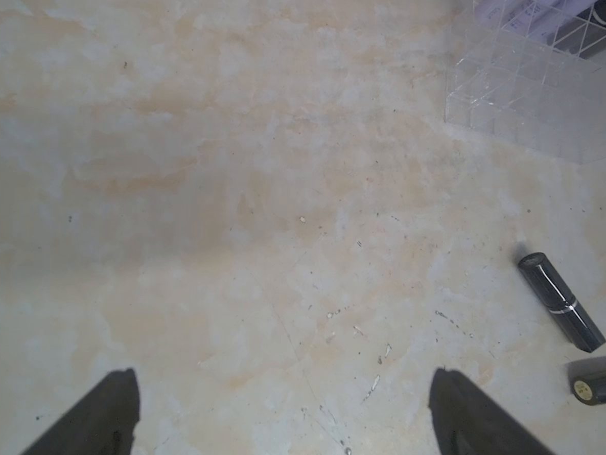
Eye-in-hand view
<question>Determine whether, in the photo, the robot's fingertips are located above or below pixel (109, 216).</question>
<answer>below</answer>
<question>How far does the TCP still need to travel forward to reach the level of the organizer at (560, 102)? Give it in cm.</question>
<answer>25.5 cm</answer>
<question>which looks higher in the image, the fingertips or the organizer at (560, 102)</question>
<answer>the organizer at (560, 102)</answer>
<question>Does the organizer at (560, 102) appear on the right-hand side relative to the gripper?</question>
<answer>yep</answer>
